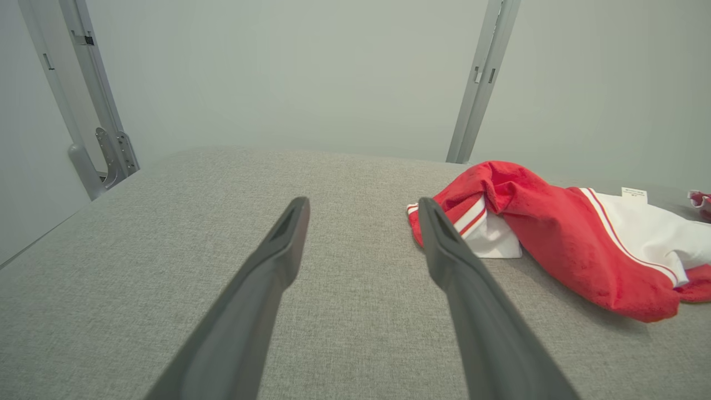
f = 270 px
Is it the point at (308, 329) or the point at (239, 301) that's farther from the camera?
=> The point at (308, 329).
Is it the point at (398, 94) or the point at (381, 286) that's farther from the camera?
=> The point at (398, 94).
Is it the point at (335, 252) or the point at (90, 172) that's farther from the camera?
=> The point at (90, 172).
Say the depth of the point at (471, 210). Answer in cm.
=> 24.8cm.
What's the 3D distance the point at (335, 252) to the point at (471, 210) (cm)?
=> 13.1cm.
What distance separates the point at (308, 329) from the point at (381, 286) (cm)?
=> 6.8cm.
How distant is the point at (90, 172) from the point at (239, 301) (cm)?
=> 82.8cm.
